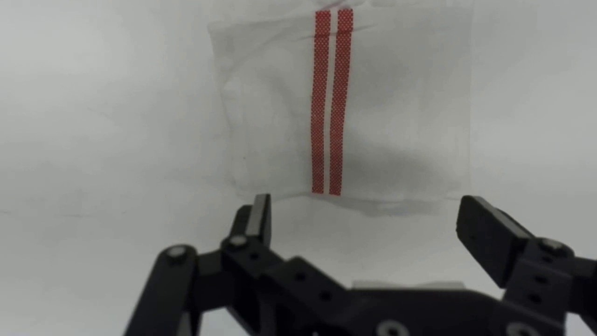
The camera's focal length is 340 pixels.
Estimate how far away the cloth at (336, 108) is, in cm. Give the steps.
Actual span ~ 20.2 cm
Edge pixels: (223, 108), (469, 108)
Span in pixels = 469 - 223 = 246 px
Depth = focal length * actual span / span in pixels = 340 * 20.2 / 246 = 27.9 cm
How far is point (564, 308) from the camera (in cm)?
8.4
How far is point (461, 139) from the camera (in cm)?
29.4
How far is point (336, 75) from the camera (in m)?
0.260
